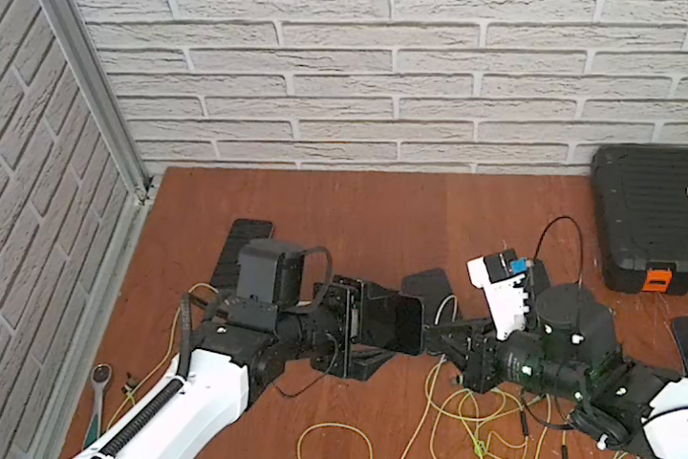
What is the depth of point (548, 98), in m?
1.140
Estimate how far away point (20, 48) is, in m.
0.919
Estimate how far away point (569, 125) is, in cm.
118.5
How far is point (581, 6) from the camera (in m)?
1.014
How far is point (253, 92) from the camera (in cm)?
113.1
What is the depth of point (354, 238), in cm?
116.4
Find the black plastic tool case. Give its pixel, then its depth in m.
(674, 220), 1.101 m
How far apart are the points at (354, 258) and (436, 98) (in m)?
0.296
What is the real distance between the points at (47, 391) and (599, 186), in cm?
90.8
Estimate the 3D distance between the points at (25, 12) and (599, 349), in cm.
86.4
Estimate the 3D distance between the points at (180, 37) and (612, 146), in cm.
72.5
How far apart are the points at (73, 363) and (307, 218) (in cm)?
42.4
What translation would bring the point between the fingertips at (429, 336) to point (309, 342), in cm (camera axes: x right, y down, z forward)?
-12.5, -0.3, -8.4
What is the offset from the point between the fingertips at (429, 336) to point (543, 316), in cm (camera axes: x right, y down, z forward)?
10.9, -3.7, -15.7
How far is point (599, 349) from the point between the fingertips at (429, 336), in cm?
22.9
